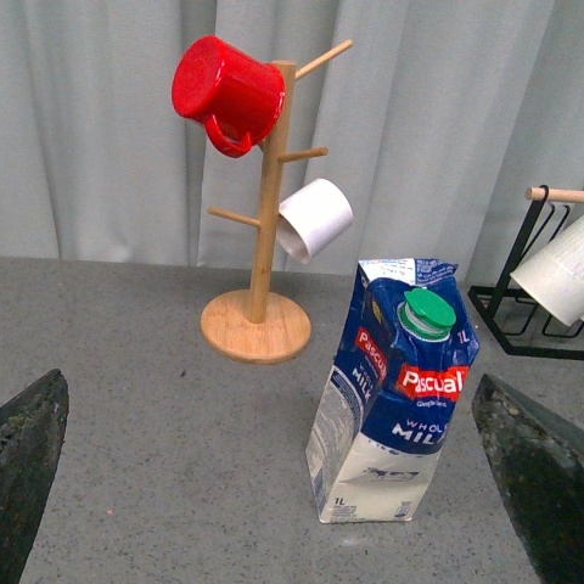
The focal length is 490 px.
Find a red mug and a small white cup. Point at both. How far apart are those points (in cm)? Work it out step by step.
Red mug: at (229, 85), depth ~ 37.3 cm
Small white cup: at (314, 219), depth ~ 49.7 cm
Offset across the image ~ 12.1 cm
Depth offset = 49.7 - 37.3 = 12.4 cm
Total distance = sqrt(offset across the image**2 + depth offset**2) = sqrt(12.1**2 + 12.4**2) = 17.3 cm
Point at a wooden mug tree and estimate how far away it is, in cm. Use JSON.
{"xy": [259, 305], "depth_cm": 56.2}
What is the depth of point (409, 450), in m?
0.305
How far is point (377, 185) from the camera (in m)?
0.642
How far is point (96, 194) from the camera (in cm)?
65.1
